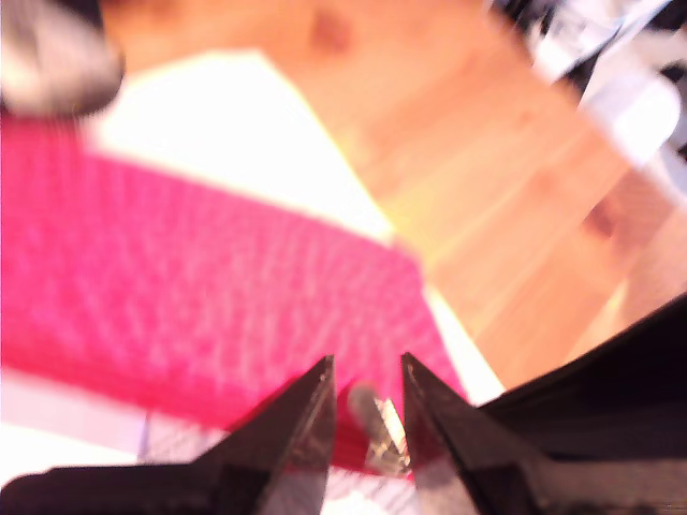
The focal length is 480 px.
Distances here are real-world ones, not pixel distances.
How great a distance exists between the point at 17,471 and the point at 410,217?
0.710 ft

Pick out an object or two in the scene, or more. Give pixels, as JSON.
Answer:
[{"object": "bag", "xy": [194, 291]}]

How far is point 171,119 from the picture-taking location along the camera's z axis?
25.6cm

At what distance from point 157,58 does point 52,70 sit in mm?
56

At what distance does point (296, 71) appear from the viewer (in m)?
0.301

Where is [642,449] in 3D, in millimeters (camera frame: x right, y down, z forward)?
(75, 48, 125)

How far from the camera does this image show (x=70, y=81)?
0.231 meters

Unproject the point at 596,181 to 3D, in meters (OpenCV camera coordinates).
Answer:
(0.181, -0.060, 0.360)

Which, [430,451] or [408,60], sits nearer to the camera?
[430,451]

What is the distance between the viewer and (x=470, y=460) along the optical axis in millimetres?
79

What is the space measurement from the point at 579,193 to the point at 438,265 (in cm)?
14.1

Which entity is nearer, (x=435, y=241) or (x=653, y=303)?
(x=435, y=241)

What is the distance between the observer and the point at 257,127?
273mm

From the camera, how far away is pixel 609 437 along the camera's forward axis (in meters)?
0.128

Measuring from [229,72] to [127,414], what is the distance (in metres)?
0.193

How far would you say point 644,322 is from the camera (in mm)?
146

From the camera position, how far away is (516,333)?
27.8 centimetres

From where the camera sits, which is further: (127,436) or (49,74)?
(49,74)
